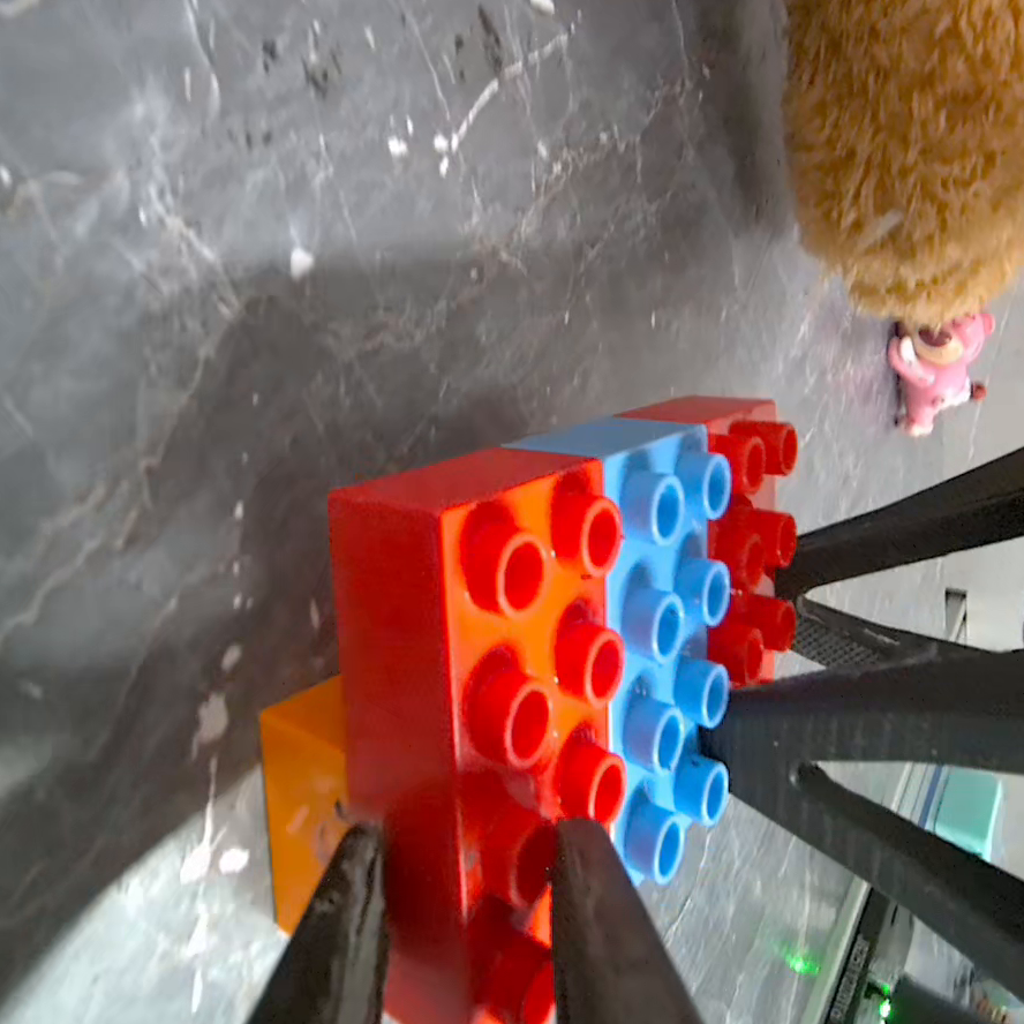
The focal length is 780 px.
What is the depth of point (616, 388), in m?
0.18
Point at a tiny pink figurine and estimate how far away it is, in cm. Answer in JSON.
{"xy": [932, 352], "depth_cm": 36.9}
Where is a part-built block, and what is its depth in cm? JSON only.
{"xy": [479, 544], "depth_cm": 8.6}
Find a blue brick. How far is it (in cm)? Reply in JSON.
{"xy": [663, 473], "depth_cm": 11.8}
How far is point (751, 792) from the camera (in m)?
0.12
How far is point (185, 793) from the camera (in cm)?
10.1
